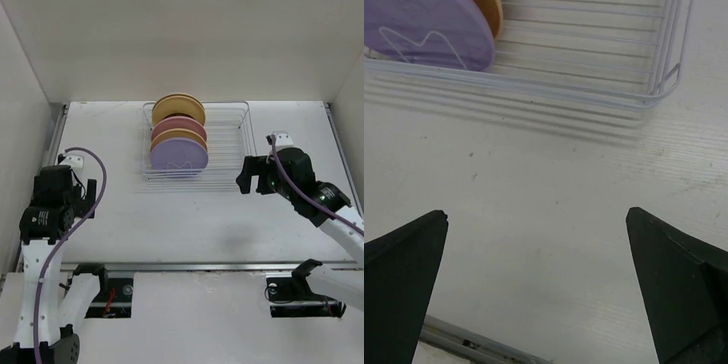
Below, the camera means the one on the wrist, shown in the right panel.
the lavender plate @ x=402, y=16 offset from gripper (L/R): 0.131 m to the left
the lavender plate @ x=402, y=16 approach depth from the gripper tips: 0.224 m
